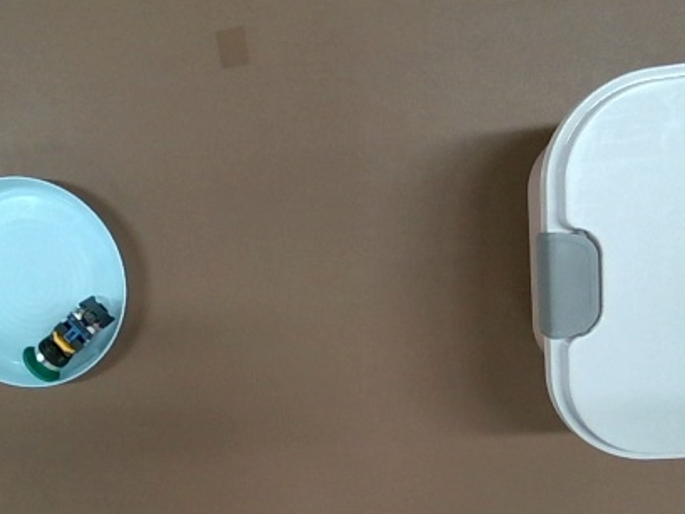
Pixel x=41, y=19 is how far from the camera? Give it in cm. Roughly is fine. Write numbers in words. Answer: Fifty-three centimetres.
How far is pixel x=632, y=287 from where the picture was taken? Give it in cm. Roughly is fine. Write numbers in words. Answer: Forty centimetres.
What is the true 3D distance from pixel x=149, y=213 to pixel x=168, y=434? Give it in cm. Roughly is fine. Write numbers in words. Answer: Twenty centimetres.
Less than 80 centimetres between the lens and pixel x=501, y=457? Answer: Yes.
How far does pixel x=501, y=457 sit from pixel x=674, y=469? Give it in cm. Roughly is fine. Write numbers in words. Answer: Fifteen centimetres.
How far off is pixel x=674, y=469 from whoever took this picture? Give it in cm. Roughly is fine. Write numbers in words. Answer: Fifty-seven centimetres.
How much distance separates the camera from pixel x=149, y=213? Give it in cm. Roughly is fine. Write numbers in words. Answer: Fifty-five centimetres.
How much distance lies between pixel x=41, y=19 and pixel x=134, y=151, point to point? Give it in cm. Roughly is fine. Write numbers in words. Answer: Thirteen centimetres.
